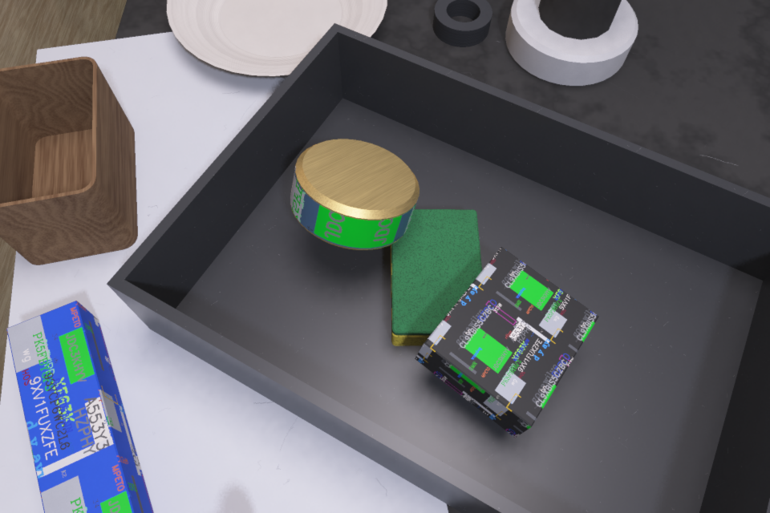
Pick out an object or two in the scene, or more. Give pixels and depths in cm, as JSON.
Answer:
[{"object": "can", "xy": [353, 194], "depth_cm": 36.7}]

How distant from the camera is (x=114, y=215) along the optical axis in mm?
409

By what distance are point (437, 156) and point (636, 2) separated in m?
0.289

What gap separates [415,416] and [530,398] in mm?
84

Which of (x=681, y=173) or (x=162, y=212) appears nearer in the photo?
(x=681, y=173)

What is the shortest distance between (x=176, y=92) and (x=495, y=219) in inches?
11.98

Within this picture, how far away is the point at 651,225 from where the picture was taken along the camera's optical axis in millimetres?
444

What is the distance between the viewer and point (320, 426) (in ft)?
1.211

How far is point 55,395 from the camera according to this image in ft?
1.155

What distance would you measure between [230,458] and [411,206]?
20.0 cm

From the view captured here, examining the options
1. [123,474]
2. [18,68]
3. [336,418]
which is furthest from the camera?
[18,68]

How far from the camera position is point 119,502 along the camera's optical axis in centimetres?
32.4

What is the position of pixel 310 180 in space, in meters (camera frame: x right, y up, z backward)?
(-0.047, 0.048, -0.367)

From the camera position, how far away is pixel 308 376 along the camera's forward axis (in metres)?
0.393

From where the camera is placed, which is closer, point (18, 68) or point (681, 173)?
point (681, 173)

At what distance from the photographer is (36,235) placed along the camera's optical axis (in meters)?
0.402

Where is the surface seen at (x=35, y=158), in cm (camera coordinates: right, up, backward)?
(-28.8, 8.1, -47.7)

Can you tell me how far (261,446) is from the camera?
1.227 feet
